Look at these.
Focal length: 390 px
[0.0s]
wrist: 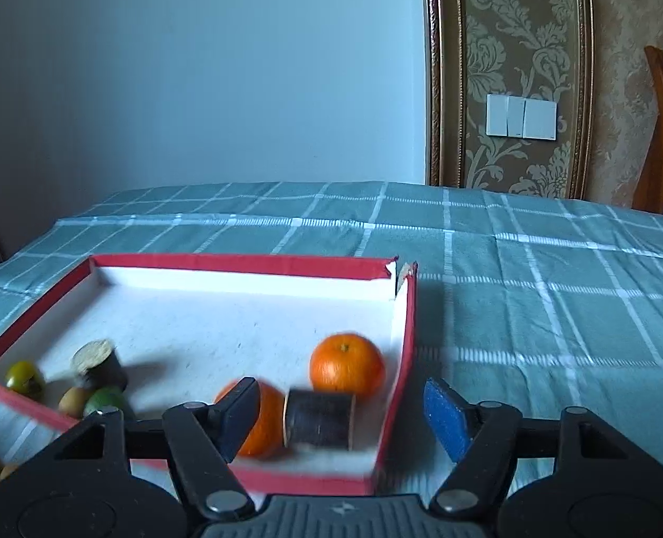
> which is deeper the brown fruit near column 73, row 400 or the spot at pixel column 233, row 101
spot at pixel column 233, row 101
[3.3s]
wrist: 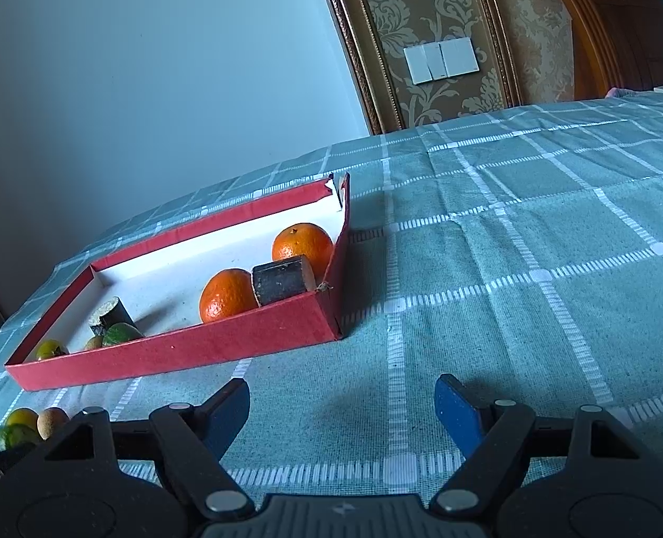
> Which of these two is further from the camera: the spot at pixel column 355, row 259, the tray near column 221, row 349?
spot at pixel column 355, row 259
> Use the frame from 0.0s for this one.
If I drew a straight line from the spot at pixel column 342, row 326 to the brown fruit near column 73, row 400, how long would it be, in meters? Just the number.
0.196
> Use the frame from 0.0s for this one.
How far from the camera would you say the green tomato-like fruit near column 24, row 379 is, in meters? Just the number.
0.208
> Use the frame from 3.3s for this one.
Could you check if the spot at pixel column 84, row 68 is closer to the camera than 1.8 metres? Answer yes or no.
yes
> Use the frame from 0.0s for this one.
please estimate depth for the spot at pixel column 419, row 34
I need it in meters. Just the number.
0.709
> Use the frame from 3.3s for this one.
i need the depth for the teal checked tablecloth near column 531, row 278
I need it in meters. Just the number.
0.206
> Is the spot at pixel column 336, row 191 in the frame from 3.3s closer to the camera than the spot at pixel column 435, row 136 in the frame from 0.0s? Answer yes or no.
yes
